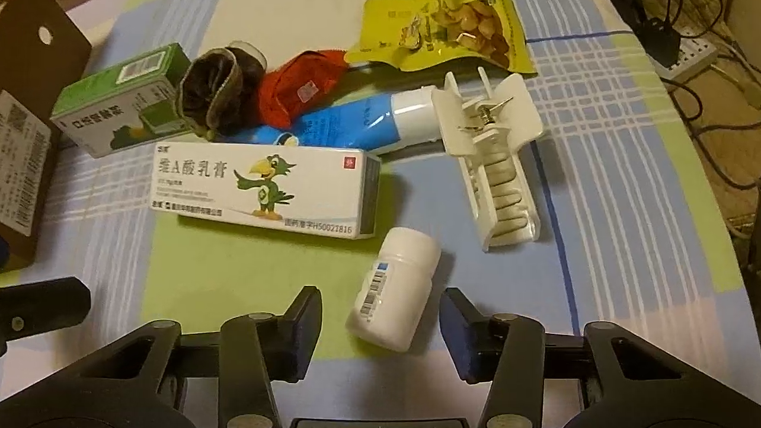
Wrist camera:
Q: What's the z-distance of the green box near (x=122, y=98) from the camera (cm)?
A: 24.0 cm
Q: What's the z-distance of the dark scrunchie from the camera (cm)?
A: 22.5 cm
Q: What's the z-distance of the blue tube from the camera (cm)?
A: 21.6 cm
Q: What's the z-distance of the white ointment box near (x=267, y=189) from the camera (cm)?
A: 19.7 cm
Q: What's the z-distance of the yellow snack bag from the camera (cm)?
A: 24.2 cm
Q: What's the z-distance of the small white bottle from the camera (cm)?
A: 16.3 cm
Q: Compute the depth of the red packet in camera coordinates. I need it in cm.
A: 23.9 cm
